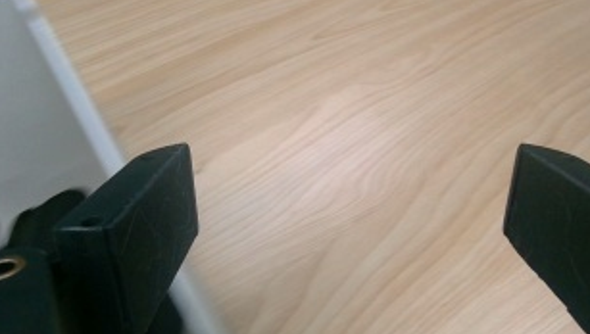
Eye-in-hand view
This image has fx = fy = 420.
The distance from the camera to pixel (262,277) comes out to 10.4 inches.
In the real scene, pixel (450,317) and pixel (375,167) are separated by 4.5 inches, point to point.
Comparing how far pixel (333,6) and pixel (375,167) are from the camera, the farther is pixel (333,6).
